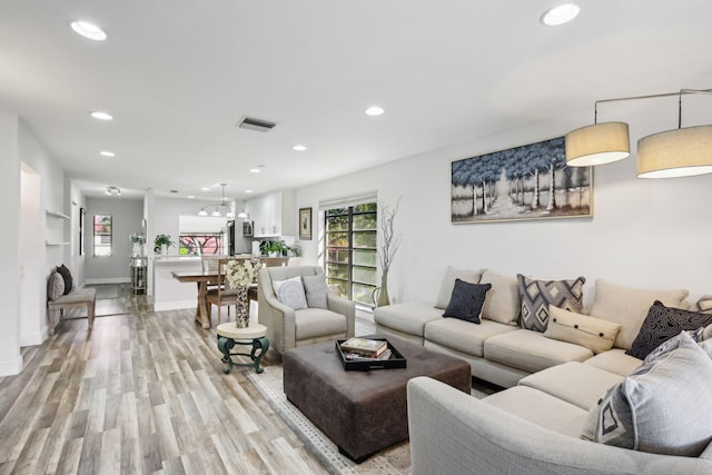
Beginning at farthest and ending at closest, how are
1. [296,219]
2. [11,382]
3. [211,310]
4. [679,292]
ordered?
[296,219] > [211,310] > [11,382] > [679,292]

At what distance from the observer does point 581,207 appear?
3055mm

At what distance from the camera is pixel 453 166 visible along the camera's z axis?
13.6ft

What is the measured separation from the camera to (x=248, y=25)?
6.13 feet

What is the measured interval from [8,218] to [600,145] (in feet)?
16.1

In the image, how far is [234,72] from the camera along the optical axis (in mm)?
2408

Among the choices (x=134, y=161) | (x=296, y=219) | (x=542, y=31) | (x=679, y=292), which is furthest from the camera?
(x=296, y=219)

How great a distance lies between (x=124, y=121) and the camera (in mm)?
3400

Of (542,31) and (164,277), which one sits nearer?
(542,31)

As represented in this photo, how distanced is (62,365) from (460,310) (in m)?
4.03

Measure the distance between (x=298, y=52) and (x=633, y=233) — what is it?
9.39 ft

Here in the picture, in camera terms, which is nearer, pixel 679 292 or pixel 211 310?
pixel 679 292

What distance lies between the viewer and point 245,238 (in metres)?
9.84

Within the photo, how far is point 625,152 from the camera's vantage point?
2053 mm

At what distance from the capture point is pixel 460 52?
2150 millimetres

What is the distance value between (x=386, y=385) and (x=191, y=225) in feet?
30.2

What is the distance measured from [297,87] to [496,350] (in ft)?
8.44

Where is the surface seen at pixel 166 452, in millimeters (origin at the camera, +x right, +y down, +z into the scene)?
(-1158, 1311, 2139)

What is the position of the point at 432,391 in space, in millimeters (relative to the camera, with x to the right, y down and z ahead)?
(276, 557, 1271)

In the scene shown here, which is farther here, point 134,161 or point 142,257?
point 142,257

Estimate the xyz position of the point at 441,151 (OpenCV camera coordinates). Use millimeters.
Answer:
(1052, -1059, 4328)

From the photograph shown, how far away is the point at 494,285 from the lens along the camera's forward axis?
349 cm

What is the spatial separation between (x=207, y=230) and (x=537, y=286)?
30.4ft
